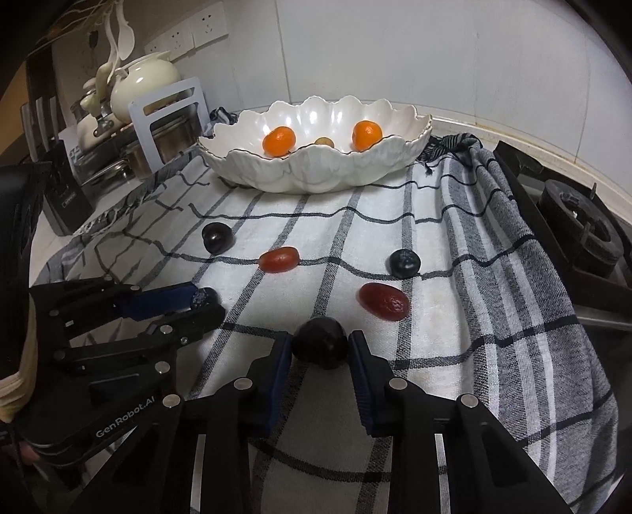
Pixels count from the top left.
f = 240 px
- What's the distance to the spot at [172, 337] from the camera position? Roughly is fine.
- About 101 mm.
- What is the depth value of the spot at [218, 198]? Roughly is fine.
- About 263 mm.
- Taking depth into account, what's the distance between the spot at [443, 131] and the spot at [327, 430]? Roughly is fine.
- About 442 mm.
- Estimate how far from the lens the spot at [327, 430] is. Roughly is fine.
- About 102 mm.
